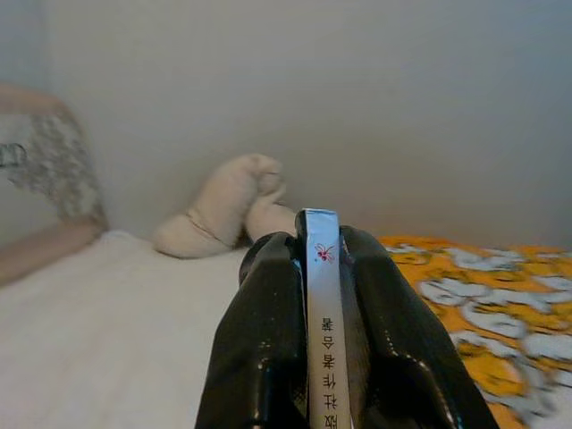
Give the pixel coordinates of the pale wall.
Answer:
(358, 97)

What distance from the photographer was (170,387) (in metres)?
0.504

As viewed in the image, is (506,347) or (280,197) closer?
(506,347)

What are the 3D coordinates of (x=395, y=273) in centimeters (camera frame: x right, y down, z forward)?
(2.2, 1.2, 7.2)

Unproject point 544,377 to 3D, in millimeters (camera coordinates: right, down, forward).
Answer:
(372, 237, 521)

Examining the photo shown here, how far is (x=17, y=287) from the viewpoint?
82.9 centimetres

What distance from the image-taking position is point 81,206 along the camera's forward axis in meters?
1.160

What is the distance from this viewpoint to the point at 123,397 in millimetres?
483

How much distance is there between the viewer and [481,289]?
82.9 cm

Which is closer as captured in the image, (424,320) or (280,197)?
(424,320)

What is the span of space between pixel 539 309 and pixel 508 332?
0.156 metres

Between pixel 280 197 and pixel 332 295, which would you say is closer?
pixel 332 295

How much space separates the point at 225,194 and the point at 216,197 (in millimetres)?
30

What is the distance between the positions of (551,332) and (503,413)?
0.290 metres

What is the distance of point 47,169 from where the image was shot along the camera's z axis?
103.6cm

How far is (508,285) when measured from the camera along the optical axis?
85.5cm

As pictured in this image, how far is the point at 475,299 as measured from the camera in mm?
775

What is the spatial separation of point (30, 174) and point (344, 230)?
112.4 centimetres
